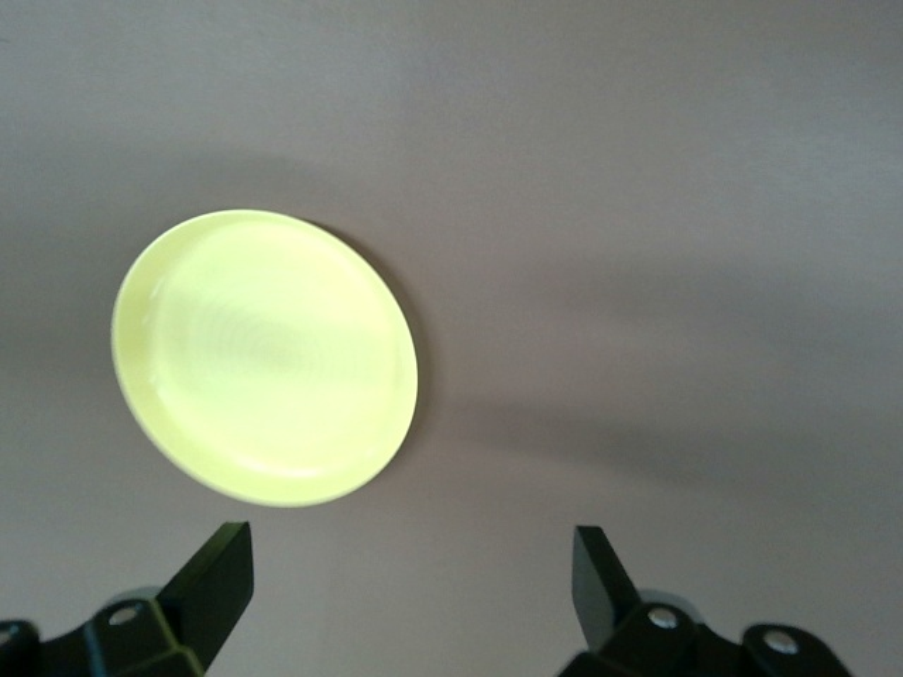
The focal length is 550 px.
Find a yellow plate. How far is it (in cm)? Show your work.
Pixel: (264, 358)
Edge pixels: (152, 244), (379, 471)
Apparent size = √((379 − 152)² + (471 − 244)²) = 321 px
Physical size ≈ 18.5 cm
Depth = focal length × physical size / apparent size = 550 × 18.5 / 321 = 31.7 cm
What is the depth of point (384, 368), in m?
0.320
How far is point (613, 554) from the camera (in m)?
0.131
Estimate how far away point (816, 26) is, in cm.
25.0
